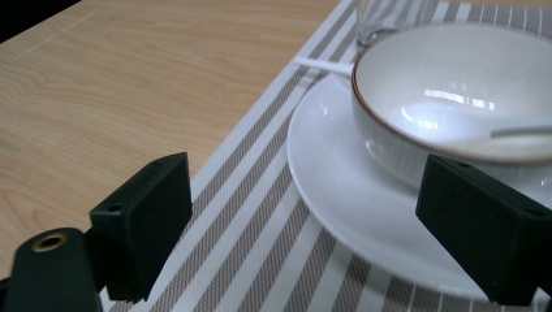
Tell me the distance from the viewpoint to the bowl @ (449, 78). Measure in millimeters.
about 194 millimeters
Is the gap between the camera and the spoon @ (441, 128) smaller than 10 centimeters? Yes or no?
no
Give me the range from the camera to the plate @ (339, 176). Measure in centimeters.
about 19.7 centimeters
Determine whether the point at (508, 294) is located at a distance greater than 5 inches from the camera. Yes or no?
no
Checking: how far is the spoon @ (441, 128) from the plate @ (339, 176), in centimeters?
about 7.9 centimeters
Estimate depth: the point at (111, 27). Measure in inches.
about 16.9 inches
